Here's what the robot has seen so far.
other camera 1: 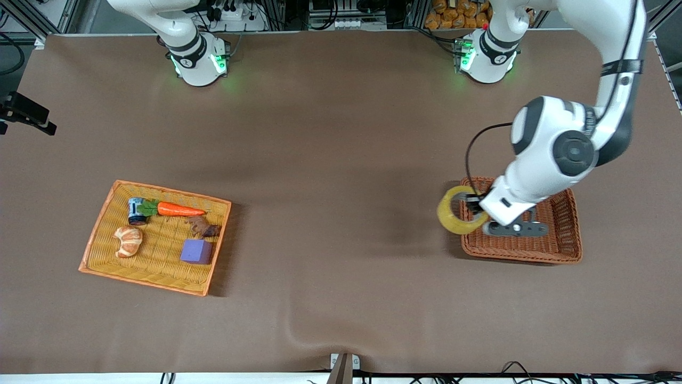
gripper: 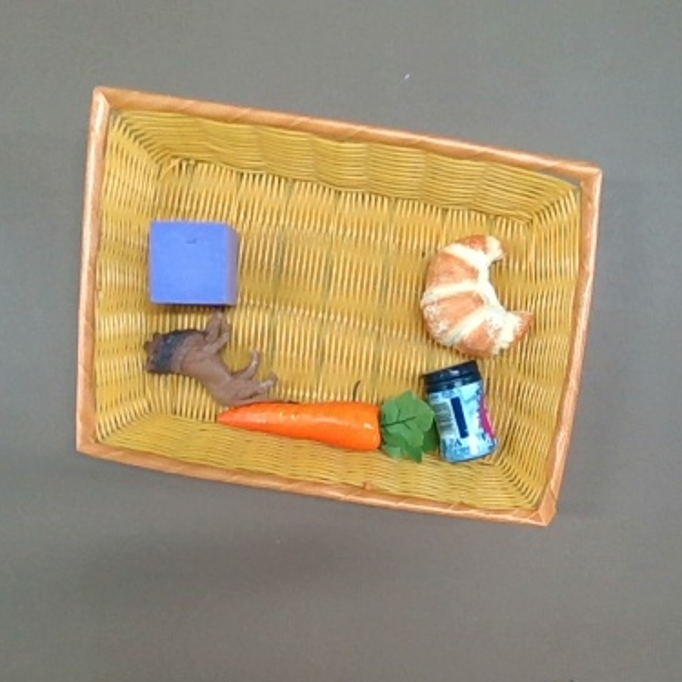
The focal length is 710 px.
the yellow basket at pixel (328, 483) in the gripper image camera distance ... 22.6 in
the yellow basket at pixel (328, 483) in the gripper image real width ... 15.5 in
